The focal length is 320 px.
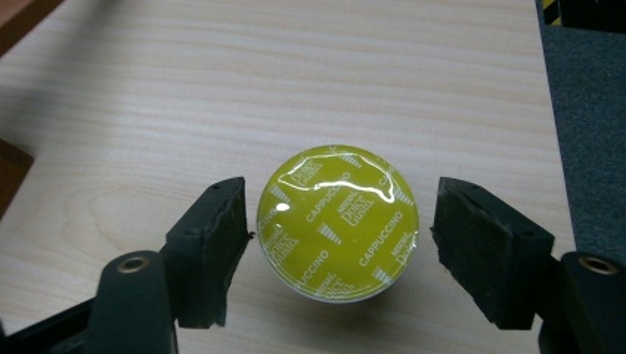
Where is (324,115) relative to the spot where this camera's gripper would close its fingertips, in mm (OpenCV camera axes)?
(-3, -37, 50)

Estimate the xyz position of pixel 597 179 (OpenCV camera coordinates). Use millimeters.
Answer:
(827, 7, 925)

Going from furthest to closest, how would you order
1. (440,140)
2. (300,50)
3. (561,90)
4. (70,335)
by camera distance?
(561,90) → (300,50) → (440,140) → (70,335)

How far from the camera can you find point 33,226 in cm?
14.3

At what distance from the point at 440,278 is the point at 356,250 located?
52 mm

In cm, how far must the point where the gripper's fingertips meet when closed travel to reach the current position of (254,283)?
5.3

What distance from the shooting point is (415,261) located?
0.132 meters

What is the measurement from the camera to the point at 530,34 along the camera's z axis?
0.590 ft

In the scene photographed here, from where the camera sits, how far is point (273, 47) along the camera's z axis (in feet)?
0.596

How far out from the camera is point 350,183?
0.348ft

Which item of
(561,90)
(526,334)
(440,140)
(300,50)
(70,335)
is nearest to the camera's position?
(70,335)

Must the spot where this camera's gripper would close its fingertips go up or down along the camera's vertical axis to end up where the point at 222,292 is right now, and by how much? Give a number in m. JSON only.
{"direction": "down", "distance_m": 0.021}

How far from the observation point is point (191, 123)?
0.163m

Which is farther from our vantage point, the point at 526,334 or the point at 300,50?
the point at 300,50

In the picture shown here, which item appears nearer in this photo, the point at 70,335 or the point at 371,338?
the point at 70,335

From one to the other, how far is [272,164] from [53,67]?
14.2 centimetres

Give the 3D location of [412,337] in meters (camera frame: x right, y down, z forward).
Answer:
(0.038, 0.060, 0.120)

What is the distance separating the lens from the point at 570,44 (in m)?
1.117

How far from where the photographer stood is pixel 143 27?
7.53 inches

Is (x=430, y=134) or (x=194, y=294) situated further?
(x=430, y=134)

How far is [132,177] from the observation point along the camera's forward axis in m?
0.152

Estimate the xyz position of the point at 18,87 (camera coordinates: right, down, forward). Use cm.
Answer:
(-16.1, -4.9, 17.4)

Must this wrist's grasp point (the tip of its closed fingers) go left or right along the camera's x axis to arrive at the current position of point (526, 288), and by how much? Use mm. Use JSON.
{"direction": "right", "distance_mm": 36}

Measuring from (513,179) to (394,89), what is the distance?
0.071 metres

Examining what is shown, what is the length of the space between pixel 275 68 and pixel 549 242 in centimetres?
15.0

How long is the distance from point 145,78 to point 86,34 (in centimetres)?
5.4
